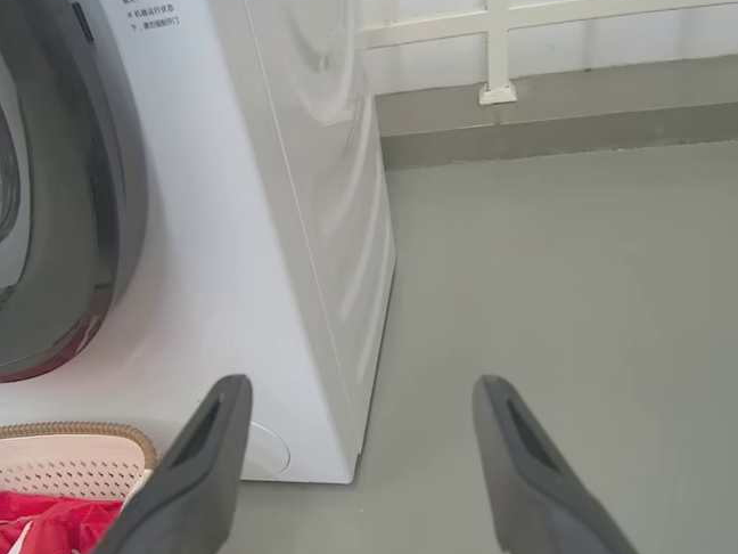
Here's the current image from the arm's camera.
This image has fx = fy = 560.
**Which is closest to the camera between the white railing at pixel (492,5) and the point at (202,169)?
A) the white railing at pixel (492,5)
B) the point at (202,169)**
B)

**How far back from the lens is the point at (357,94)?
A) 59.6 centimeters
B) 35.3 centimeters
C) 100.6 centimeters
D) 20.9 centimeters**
A)

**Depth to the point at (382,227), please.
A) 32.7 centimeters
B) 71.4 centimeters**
B)

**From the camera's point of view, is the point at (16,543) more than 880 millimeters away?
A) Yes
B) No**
B)

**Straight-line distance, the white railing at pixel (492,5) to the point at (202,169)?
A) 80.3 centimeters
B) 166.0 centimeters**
A)

